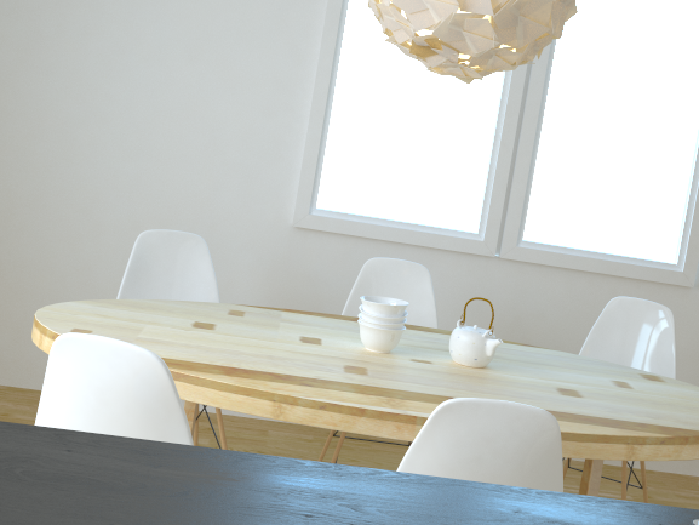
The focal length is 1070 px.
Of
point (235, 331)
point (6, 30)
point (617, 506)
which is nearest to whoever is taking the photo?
point (617, 506)

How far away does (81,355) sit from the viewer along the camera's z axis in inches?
89.4

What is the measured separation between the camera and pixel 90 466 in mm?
1370

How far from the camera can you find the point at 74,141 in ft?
15.7

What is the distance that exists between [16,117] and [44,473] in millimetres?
3717

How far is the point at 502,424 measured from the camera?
2219 mm

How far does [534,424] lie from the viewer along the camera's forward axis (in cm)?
222

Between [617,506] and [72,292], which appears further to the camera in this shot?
[72,292]

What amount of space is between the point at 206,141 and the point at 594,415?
247 cm

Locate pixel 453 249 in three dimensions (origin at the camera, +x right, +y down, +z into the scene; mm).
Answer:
(473, -61, 4852)

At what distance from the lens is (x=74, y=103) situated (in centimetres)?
476

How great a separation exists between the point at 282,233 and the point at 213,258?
33cm

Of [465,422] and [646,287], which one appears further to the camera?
[646,287]

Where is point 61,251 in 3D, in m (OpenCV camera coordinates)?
(-1.27, -0.05, 4.85)

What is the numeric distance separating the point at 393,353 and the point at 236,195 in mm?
1735

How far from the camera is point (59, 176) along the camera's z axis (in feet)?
15.8

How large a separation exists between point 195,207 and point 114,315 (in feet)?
5.32

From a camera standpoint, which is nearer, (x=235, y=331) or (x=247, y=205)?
(x=235, y=331)

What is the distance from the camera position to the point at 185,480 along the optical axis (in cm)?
137

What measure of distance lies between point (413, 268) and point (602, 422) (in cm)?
149

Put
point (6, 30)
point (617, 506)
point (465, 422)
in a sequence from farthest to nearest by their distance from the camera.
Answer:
point (6, 30)
point (465, 422)
point (617, 506)

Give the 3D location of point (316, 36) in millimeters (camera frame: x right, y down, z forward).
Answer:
(-146, -1003, 4748)

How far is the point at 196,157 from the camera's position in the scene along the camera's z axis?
4813mm
